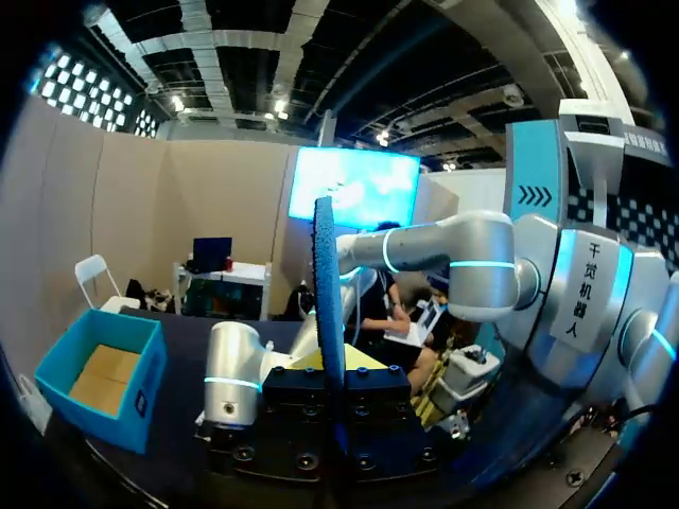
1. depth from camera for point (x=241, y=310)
Somewhere near 1631 mm.
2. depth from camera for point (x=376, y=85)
Somewhere near 3508 mm.
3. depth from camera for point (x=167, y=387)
Somewhere near 398 mm.
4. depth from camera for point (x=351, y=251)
Somewhere near 538 mm.
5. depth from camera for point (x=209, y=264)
Somewhere near 1473 mm.
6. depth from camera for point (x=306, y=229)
Somewhere near 2091 mm.
